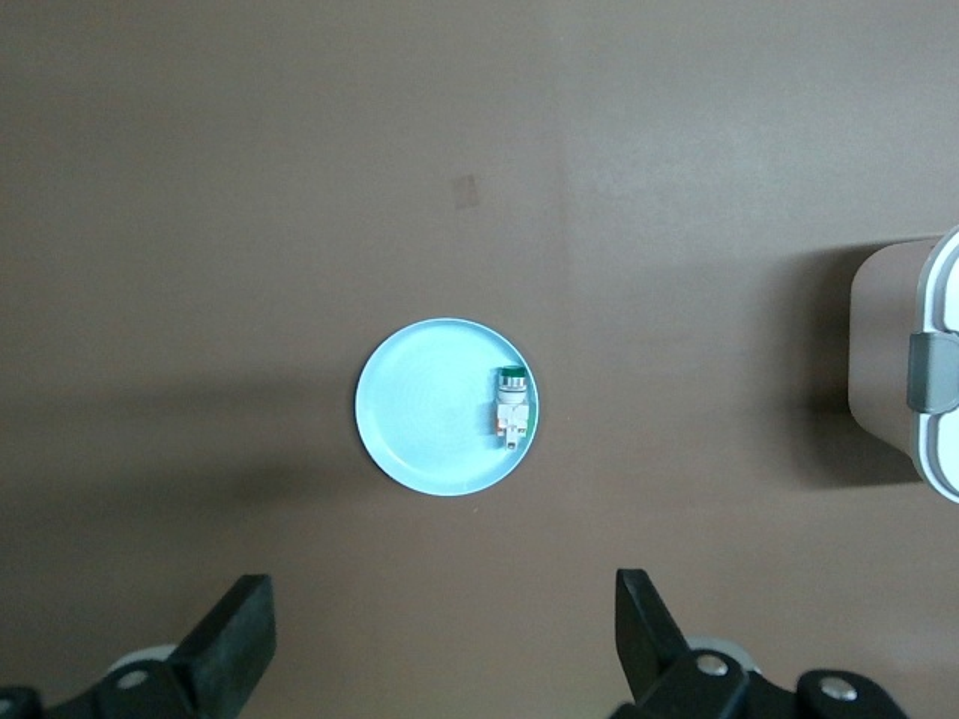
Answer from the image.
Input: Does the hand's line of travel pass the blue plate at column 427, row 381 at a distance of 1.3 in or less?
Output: No.
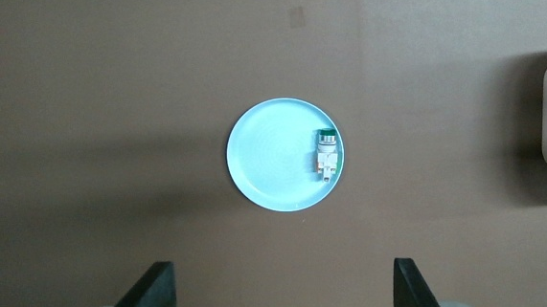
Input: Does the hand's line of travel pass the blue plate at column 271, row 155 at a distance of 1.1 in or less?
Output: No.
